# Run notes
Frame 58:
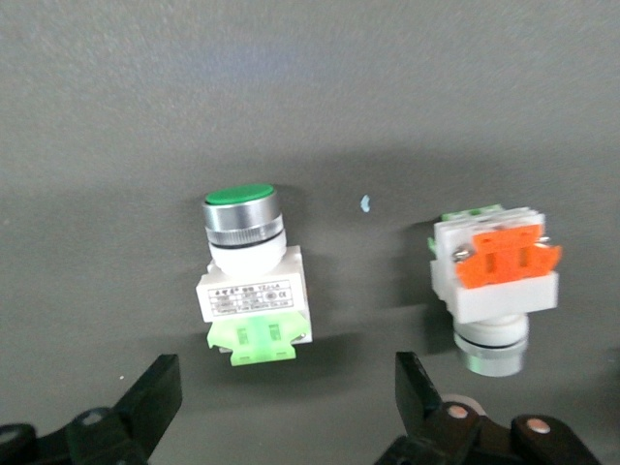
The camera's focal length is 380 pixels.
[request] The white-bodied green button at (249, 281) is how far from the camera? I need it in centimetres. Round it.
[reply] 13
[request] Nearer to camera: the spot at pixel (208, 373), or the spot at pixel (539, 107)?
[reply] spot at pixel (539, 107)
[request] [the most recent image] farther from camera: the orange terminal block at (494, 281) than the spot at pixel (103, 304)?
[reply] No.
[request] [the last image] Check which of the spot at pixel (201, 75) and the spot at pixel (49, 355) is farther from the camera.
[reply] spot at pixel (49, 355)
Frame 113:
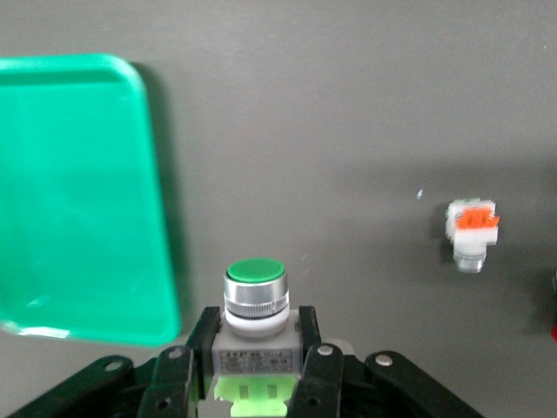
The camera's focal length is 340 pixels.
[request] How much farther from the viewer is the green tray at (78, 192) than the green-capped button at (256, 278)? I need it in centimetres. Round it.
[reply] 25
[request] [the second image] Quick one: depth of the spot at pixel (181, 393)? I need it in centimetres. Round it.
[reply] 9
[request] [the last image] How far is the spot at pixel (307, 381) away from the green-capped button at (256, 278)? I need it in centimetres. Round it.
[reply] 5
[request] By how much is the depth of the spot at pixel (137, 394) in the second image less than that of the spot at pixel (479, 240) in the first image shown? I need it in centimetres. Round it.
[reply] 2
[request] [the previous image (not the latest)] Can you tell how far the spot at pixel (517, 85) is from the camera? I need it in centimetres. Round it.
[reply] 14
